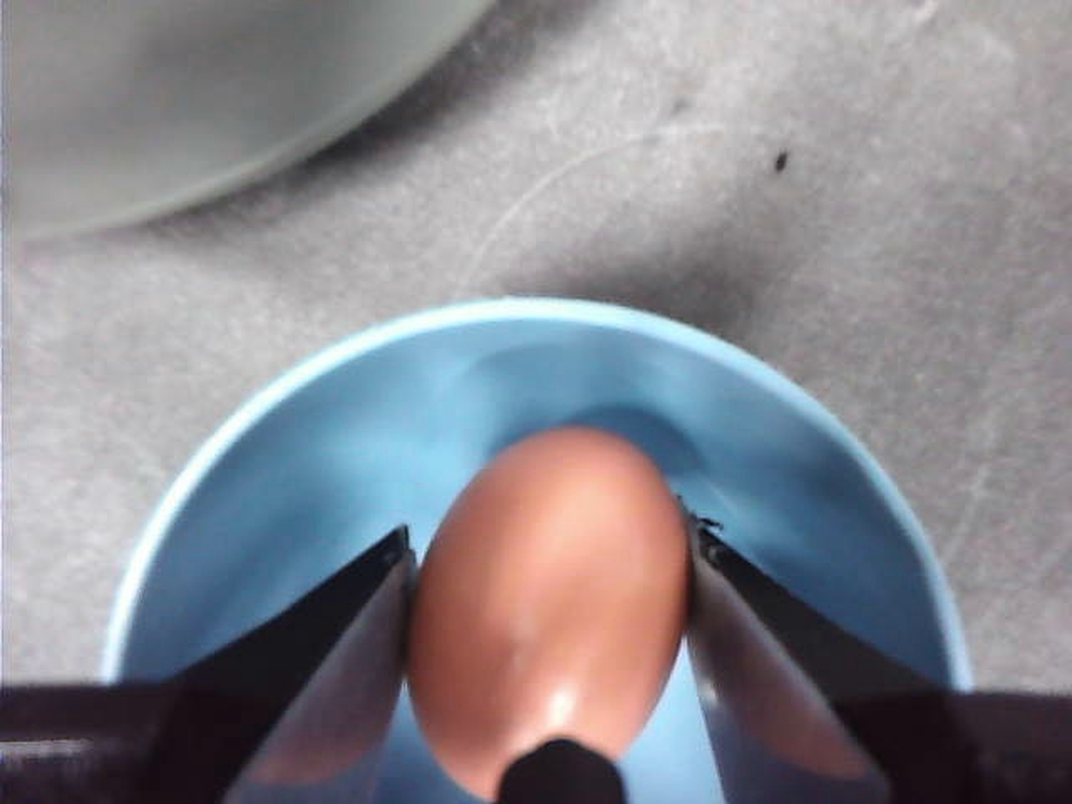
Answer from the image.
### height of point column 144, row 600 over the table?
2.2 inches

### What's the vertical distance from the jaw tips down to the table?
1.1 inches

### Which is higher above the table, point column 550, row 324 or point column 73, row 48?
point column 73, row 48

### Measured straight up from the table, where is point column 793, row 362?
0.0 inches

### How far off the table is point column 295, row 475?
1.6 inches

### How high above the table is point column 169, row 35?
2.8 inches

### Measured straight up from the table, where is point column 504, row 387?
1.4 inches

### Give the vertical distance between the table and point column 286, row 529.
1.4 inches

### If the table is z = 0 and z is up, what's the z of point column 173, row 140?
2.1 inches

